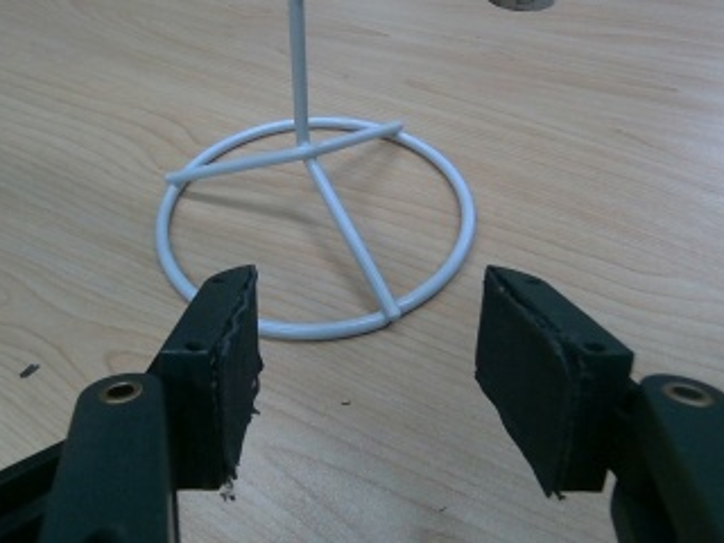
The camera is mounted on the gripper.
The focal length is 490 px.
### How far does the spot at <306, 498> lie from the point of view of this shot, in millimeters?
137 millimeters

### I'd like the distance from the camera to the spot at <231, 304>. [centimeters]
8.5 centimeters

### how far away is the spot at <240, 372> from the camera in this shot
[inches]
3.2 inches

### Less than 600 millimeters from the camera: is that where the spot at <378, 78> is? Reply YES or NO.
YES

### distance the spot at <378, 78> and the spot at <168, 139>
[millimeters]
128 millimeters

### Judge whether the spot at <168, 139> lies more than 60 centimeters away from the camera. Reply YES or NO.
NO

